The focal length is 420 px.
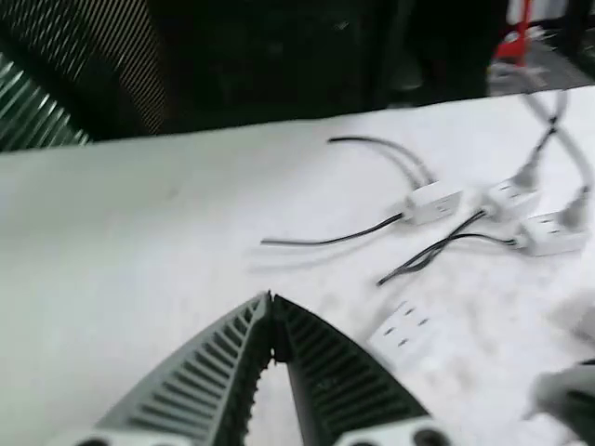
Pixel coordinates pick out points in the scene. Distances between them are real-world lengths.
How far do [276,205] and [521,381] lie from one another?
21.1 cm

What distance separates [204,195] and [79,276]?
0.119 meters

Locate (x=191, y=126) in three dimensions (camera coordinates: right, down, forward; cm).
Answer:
(-11.9, -11.0, 51.1)

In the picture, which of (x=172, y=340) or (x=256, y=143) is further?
(x=256, y=143)

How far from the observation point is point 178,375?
92 mm

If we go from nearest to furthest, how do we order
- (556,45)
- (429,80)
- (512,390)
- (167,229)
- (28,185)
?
(512,390), (167,229), (28,185), (429,80), (556,45)

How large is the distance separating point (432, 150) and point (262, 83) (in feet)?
0.680

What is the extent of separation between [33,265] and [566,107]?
0.492 m

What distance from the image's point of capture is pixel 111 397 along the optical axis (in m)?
0.268

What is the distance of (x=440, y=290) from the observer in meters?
0.287

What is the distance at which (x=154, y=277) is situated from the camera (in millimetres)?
324

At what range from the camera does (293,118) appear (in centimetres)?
51.3

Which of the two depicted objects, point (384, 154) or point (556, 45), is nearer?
point (384, 154)

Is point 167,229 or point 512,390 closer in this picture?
point 512,390

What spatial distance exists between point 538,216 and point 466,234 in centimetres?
5.3

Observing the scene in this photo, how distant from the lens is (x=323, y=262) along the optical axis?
1.041 feet

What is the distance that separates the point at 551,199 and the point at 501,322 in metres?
0.119

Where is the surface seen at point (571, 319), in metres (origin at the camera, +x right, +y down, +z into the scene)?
(0.177, 0.064, 0.267)

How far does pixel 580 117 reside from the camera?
38.7 centimetres

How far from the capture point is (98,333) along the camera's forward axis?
0.298 m

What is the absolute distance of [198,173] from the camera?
0.393 m

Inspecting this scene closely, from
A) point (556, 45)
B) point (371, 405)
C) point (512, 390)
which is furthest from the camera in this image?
point (556, 45)

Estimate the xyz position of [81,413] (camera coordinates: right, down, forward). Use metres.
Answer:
(-0.129, 0.122, 0.263)
